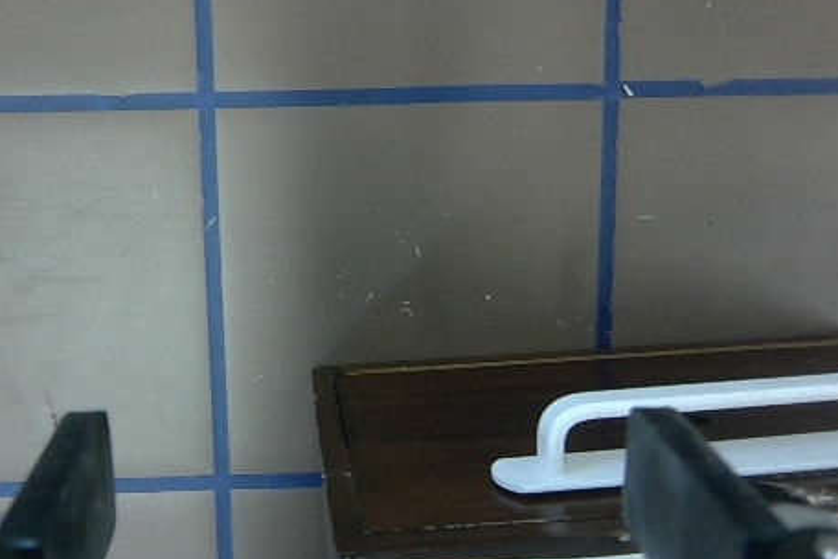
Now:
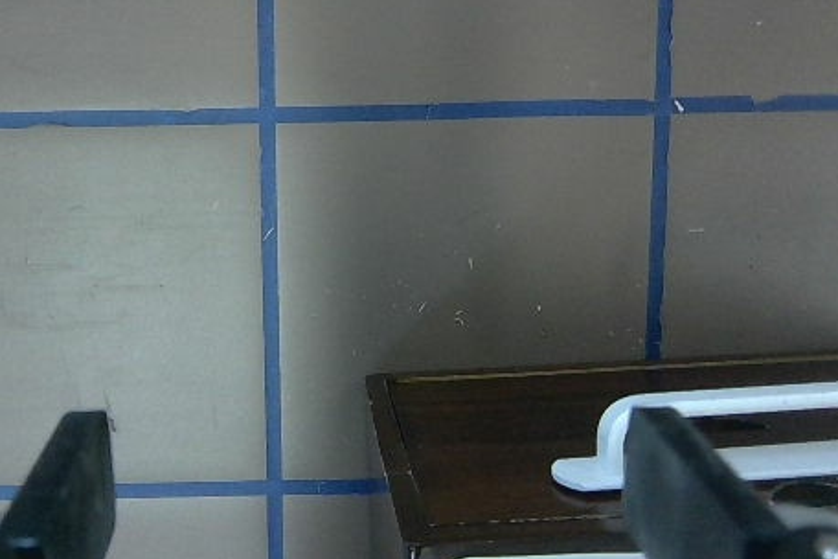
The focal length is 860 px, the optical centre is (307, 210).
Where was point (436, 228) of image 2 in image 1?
[383, 217]
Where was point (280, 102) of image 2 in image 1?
[219, 86]
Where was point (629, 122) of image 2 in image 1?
[577, 107]
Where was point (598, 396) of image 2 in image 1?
[545, 390]
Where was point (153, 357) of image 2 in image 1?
[93, 351]
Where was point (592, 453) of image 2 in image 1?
[533, 453]
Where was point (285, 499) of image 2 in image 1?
[233, 493]
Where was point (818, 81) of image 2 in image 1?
[770, 65]
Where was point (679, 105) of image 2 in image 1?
[627, 90]
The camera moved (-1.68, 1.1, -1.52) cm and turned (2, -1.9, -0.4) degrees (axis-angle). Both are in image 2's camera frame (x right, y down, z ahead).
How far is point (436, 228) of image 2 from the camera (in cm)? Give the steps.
Same point in image 1: (383, 217)
Lens distortion: small
With the camera's turn undone = (383, 217) rotated by (-2, 1.9, 0.4) degrees = (412, 248)
Shift in x = 412 - 436 = -24 px
Pixels from centre = 412 - 307 = 105 px
Depth = (focal length * move right - pixels from centre * move ahead) / shift = (860 * (-1.68) - 105 * (-1.52)) / (-24) = (-1444.8 - (-159.6)) / (-24) = -1285.2 / (-24) = 53.6 cm
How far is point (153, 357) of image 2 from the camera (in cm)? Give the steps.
Same point in image 1: (93, 351)
Lens distortion: small
With the camera's turn undone = (93, 351) rotated by (-2, 1.9, 0.4) degrees = (121, 379)
Shift in x = 121 - 153 = -32 px
Pixels from centre = 121 - 307 = -186 px
Depth = (focal length * move right - pixels from centre * move ahead) / shift = (860 * (-1.68) - (-186) * (-1.52)) / (-32) = (-1444.8 - 282.72) / (-32) = -1727.52 / (-32) = 54.0 cm
